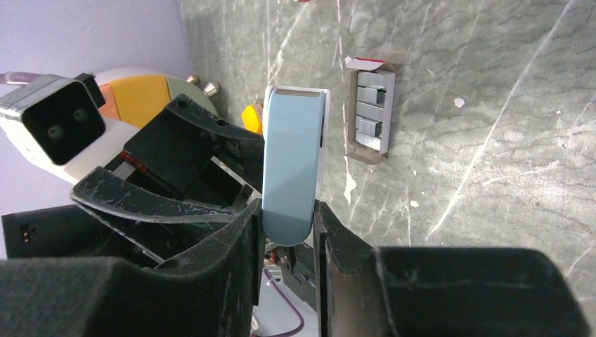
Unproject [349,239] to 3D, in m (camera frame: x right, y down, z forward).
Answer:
(0.014, 0.022, 0.092)

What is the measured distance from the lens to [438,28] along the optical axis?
0.203 metres

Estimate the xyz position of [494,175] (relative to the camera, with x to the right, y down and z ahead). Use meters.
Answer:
(0.126, 0.005, 0.199)

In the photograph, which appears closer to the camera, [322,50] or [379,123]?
[379,123]

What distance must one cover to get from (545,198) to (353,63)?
0.523 ft

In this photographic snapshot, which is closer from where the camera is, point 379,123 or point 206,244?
point 206,244

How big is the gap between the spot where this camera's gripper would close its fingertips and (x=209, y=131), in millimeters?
98

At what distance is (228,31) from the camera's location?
1.554 ft

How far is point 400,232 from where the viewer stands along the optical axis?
0.285 m

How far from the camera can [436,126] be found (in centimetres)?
22.4

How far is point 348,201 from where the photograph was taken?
33.8 centimetres

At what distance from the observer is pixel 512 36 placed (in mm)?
170

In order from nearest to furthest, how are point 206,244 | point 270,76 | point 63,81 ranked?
point 206,244, point 63,81, point 270,76

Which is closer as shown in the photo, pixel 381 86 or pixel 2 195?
pixel 381 86

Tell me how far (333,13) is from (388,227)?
0.684ft

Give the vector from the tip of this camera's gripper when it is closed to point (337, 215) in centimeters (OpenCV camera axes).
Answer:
(4.6, 3.9, 21.6)

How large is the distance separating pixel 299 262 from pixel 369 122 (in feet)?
0.948

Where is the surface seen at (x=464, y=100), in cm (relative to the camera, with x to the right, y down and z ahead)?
(10.7, -4.4, 20.2)

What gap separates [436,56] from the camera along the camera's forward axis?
0.209 m

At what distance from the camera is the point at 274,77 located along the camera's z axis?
397 mm

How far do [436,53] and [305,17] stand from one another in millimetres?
157

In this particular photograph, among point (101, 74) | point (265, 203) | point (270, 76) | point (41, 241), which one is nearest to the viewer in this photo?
point (265, 203)

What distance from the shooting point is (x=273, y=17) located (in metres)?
0.360

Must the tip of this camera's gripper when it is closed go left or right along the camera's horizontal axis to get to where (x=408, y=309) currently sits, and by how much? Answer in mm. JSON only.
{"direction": "right", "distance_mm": 16}

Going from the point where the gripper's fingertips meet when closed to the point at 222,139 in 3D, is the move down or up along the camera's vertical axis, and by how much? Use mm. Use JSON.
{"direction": "up", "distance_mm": 38}

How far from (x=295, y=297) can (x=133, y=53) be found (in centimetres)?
59.0

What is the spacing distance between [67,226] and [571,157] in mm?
330
